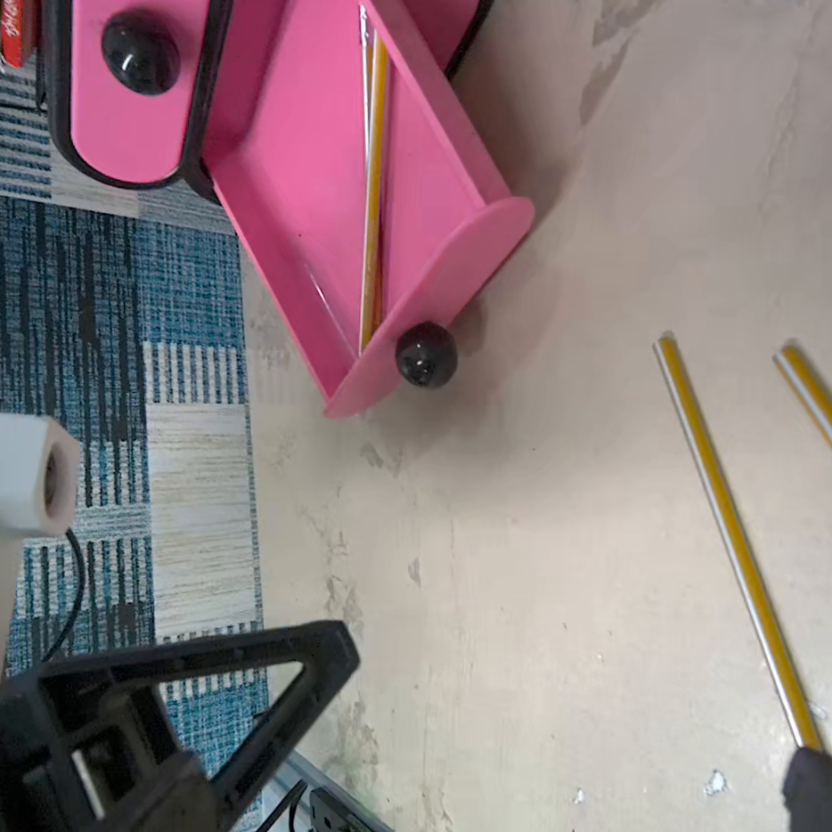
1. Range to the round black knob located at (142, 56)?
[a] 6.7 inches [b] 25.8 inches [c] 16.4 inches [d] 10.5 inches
d
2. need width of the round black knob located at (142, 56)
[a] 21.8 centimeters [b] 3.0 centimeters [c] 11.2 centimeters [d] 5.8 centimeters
b
